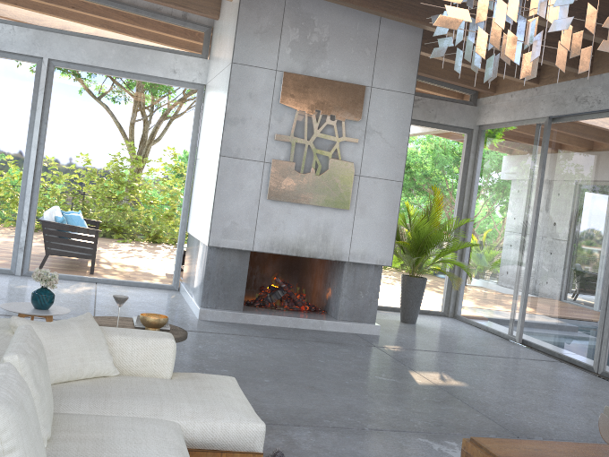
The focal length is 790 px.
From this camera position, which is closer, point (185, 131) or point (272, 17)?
point (272, 17)

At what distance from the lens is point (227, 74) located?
8398 mm

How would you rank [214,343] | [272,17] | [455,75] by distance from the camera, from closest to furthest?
[214,343] < [272,17] < [455,75]

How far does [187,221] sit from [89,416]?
22.8ft

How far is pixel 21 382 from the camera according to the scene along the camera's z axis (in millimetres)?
2675

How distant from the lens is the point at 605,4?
7197 millimetres

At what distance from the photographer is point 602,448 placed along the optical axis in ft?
12.8

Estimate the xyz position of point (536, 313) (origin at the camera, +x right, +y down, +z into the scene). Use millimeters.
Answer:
(2743, 998, 9352)

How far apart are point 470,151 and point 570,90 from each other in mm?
2402

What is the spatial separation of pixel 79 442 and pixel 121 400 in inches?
26.8

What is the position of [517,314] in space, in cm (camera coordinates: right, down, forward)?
(258, 105, 961)

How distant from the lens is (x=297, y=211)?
846cm

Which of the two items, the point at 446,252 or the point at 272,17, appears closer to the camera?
the point at 272,17

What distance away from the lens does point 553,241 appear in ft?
30.1

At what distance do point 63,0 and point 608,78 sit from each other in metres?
6.45

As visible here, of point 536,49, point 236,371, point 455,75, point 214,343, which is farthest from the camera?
point 455,75

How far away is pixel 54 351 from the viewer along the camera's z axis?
13.0ft

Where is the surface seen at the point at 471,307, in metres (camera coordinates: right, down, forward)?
(2.27, 1.08, 10.78)

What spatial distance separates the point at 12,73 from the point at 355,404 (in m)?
6.47

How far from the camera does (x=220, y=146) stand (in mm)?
8208

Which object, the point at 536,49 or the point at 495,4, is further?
the point at 495,4

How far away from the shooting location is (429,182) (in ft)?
36.4

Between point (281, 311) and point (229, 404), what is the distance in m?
4.89
